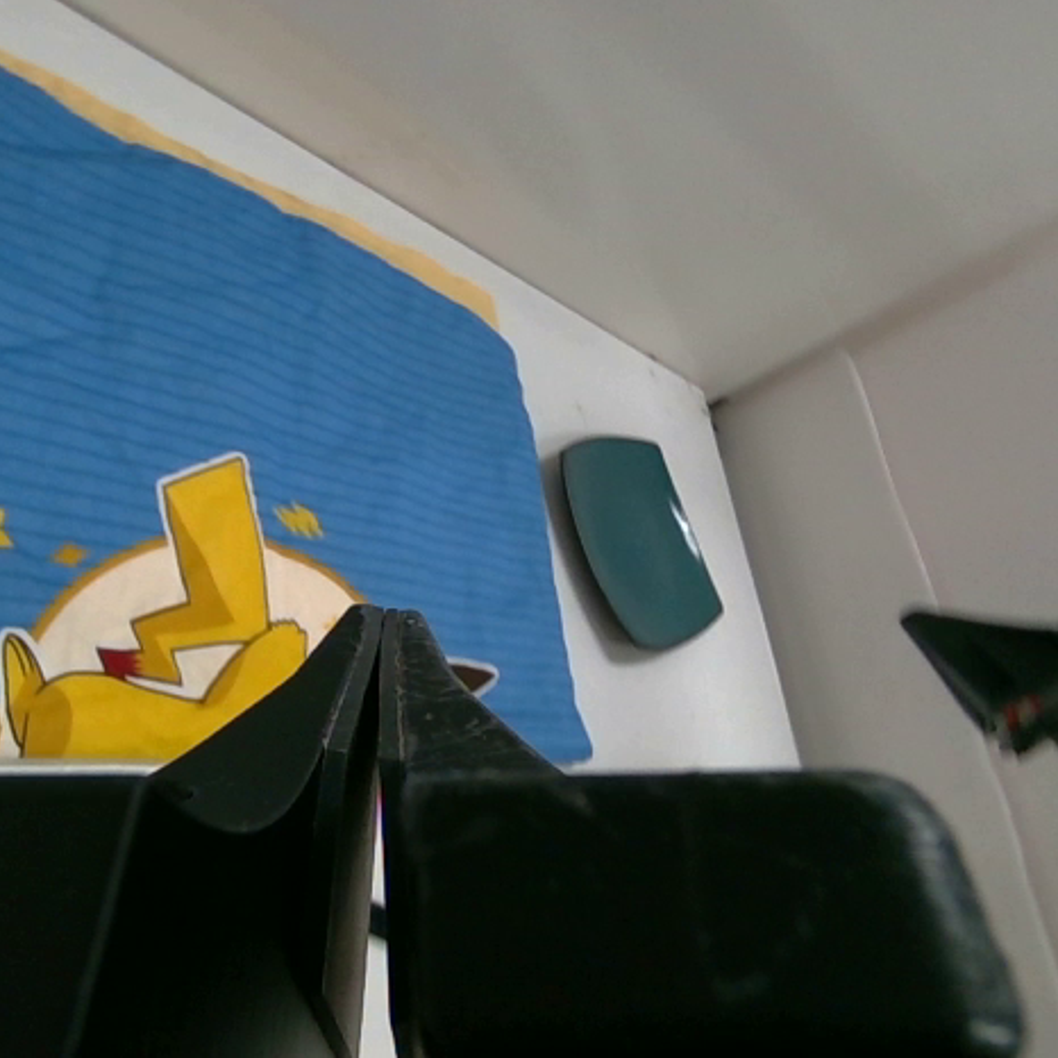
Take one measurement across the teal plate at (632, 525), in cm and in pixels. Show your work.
Physical size ≈ 18.2 cm
Edge pixels: (597, 438), (678, 640)
Apparent size = √((678 - 597)² + (640 - 438)²) = 218 px
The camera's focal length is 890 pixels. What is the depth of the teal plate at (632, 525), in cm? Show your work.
Depth = focal length · physical size / apparent size = 890 · 18.2 / 218 = 74.3 cm
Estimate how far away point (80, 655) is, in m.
0.39
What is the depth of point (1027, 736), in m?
0.52
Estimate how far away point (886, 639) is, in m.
0.87
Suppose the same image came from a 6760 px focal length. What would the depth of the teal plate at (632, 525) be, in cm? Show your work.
Depth = focal length · physical size / apparent size = 6760 · 18.2 / 218 = 564.4 cm
